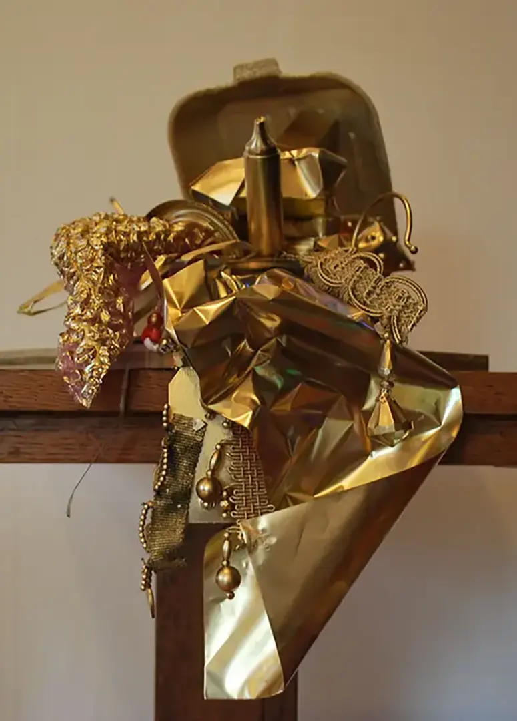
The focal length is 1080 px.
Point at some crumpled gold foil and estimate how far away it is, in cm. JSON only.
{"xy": [301, 458], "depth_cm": 67.5}
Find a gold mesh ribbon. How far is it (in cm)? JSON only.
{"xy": [108, 286], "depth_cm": 71.5}
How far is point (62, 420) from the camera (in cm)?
72.5
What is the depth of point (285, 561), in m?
0.67
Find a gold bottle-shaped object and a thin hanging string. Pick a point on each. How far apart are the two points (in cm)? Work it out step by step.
Gold bottle-shaped object: pixel (263, 192), depth ≈ 77.0 cm
Thin hanging string: pixel (102, 444), depth ≈ 72.2 cm
Gap in the image plane ≈ 20.6 cm
Depth gap = 77.0 − 72.2 = 4.8 cm
Straight-line distance = √(gap in the image plane² + depth gap²) = √(20.6² + 4.8²) = 21.2 cm
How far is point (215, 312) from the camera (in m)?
0.65
